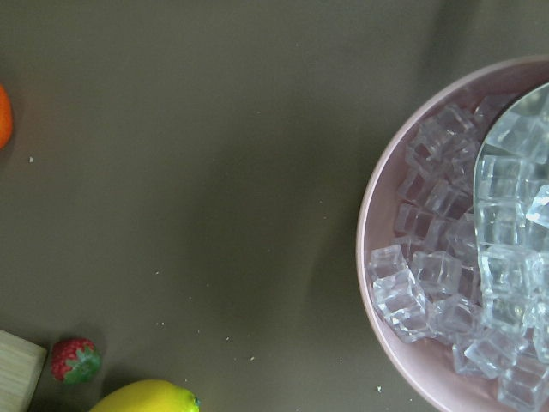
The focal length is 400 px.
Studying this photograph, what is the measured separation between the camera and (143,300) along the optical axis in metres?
0.308

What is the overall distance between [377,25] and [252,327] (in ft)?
0.813

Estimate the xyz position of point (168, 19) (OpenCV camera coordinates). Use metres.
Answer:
(-0.082, -0.142, 0.304)

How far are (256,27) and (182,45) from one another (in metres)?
0.058

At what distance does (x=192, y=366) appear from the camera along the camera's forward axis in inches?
12.09

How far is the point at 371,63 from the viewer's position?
298mm

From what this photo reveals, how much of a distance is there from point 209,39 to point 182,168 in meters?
0.101

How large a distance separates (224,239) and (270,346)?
9.0 centimetres

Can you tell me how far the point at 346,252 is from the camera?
301 mm

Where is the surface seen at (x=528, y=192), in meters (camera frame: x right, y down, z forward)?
(0.133, -0.006, 0.208)

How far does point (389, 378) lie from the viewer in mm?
301

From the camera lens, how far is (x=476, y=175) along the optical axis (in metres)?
0.214

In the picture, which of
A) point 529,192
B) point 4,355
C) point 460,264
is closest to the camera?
point 529,192

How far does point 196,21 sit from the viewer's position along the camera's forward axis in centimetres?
30.4

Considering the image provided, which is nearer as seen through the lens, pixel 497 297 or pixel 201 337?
pixel 497 297

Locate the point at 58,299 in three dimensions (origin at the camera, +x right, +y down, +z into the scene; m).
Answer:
(-0.170, 0.074, 0.311)

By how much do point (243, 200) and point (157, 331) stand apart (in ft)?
0.400

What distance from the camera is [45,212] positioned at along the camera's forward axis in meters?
0.311

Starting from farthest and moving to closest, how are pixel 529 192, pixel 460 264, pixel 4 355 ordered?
pixel 4 355
pixel 460 264
pixel 529 192

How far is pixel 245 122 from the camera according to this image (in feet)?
0.995

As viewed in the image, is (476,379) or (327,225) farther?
(327,225)

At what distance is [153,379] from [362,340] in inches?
6.45

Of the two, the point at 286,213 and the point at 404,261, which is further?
the point at 286,213
